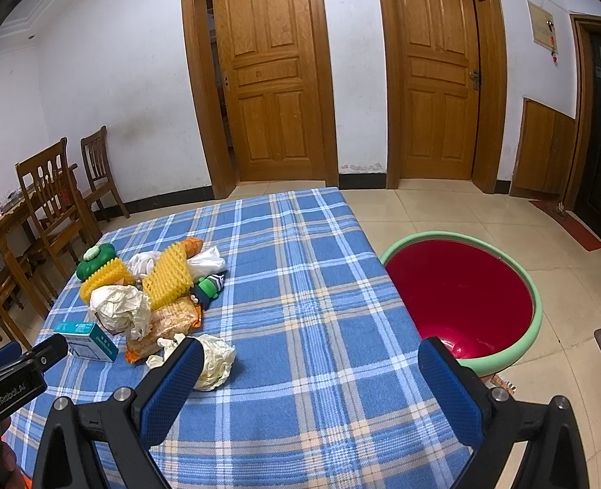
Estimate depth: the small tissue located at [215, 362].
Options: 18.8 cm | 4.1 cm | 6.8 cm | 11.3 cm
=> 18.8 cm
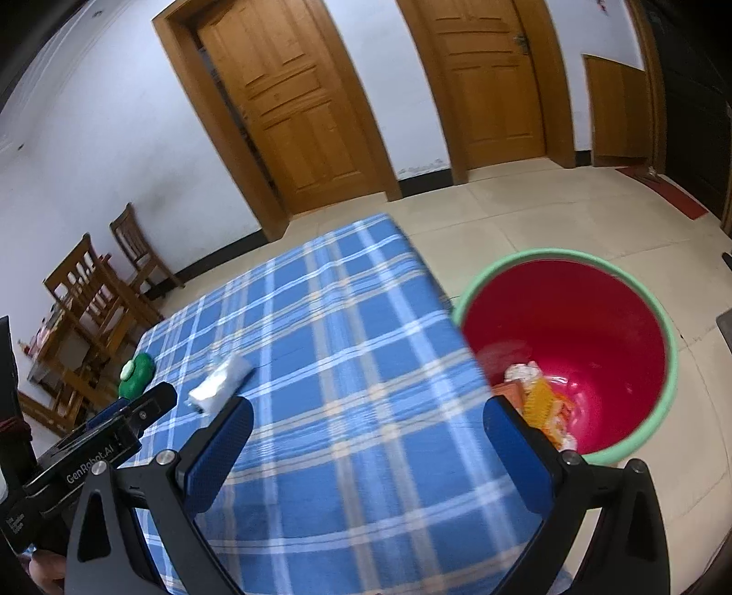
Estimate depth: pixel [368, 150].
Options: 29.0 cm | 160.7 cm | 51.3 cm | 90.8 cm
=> 160.7 cm
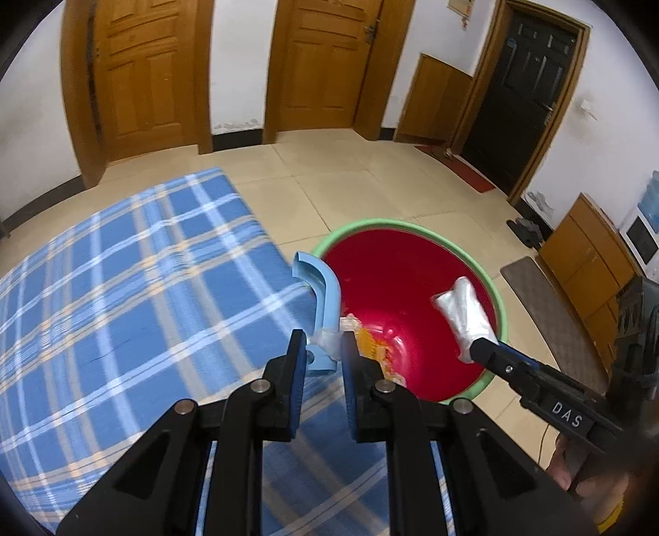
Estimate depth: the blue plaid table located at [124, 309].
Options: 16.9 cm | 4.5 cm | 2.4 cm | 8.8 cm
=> 16.9 cm
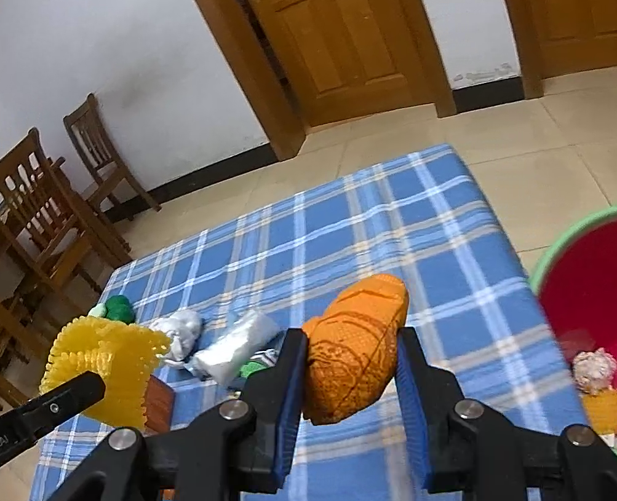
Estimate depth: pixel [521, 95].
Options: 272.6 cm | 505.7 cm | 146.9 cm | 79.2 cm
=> 146.9 cm
